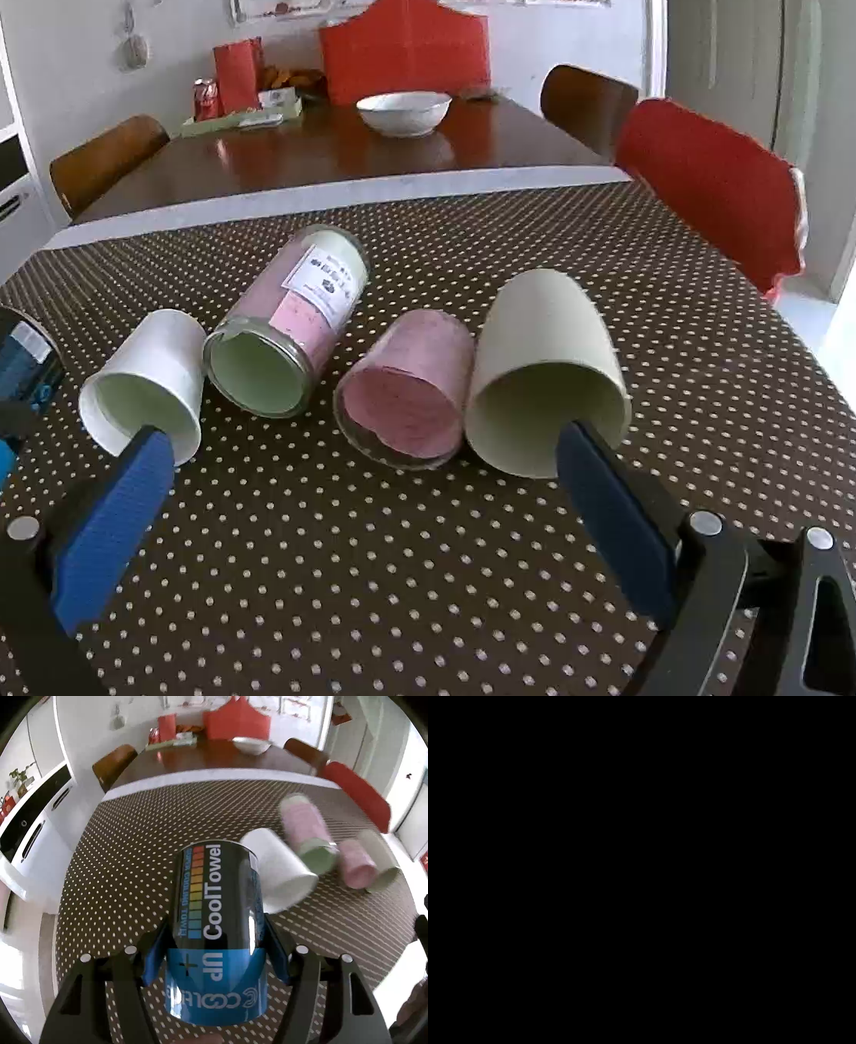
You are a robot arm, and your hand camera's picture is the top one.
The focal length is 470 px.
sensor-to-red chair at 710,186 distance: 56 centimeters
the pink-and-green jar at 287,332/the white bowl at 403,113 farther from lens: the white bowl
closer to viewer the brown polka-dot tablecloth at 363,588 vs the wooden dining table at 333,147: the brown polka-dot tablecloth
farther object (the spot at pixel 626,438 | the spot at pixel 512,20): the spot at pixel 512,20
measured distance the wooden dining table at 333,147 to the brown polka-dot tablecloth at 363,588: 71 centimeters
